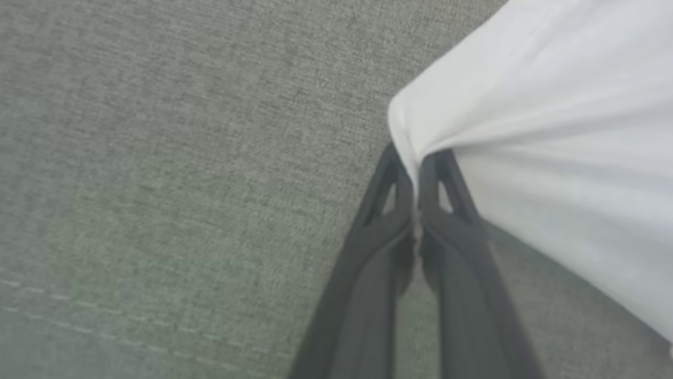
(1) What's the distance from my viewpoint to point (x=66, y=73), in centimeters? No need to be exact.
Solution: 14 centimeters
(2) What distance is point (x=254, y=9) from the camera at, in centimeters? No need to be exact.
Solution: 15 centimeters
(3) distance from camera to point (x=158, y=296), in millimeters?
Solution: 131 millimeters
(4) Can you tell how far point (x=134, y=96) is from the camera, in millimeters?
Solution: 140 millimeters
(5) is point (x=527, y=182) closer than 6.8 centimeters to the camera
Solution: no
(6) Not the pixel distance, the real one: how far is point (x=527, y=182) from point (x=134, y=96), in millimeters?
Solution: 112 millimeters
